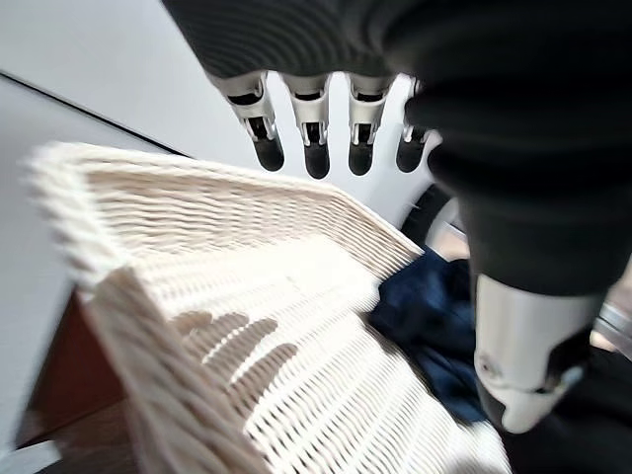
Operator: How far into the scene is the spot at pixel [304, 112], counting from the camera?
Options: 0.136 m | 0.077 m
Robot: 0.136 m
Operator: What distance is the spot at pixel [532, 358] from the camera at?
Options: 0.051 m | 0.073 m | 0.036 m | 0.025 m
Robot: 0.073 m
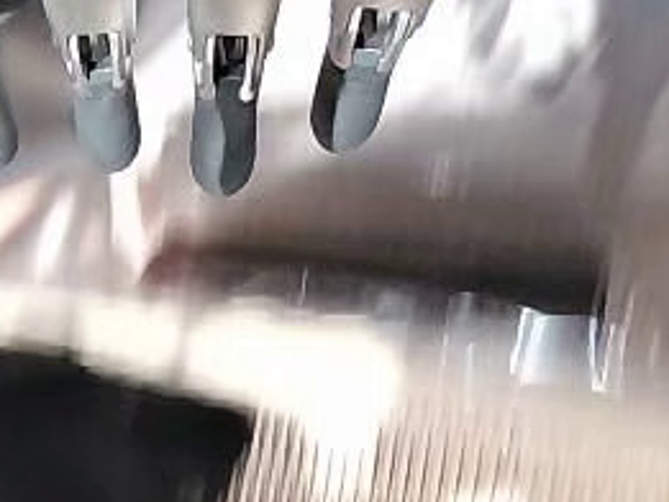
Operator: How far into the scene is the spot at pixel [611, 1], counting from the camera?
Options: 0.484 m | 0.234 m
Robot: 0.484 m
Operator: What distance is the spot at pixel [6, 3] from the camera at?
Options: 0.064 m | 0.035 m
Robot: 0.064 m
